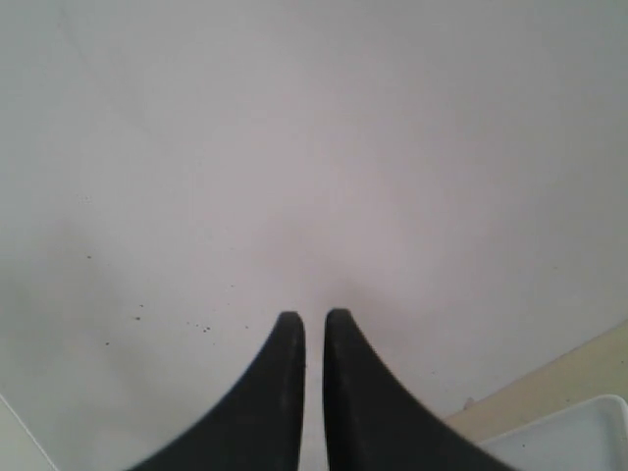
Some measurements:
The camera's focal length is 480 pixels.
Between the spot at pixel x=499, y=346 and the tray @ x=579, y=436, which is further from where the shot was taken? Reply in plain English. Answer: The more distant is the spot at pixel x=499, y=346.
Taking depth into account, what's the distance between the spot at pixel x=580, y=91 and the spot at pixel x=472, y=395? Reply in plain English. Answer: I get 429 mm.
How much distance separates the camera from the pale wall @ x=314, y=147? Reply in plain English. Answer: Maybe 685 mm.
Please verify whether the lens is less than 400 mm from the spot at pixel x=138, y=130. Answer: nope
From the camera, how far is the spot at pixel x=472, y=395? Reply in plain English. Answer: Roughly 695 mm from the viewpoint.
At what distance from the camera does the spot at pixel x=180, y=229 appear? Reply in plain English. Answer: 787 mm or so.
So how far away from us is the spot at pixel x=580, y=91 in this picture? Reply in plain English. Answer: It's about 567 mm away.
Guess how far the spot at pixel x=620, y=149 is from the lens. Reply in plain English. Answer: I'd say 566 mm.
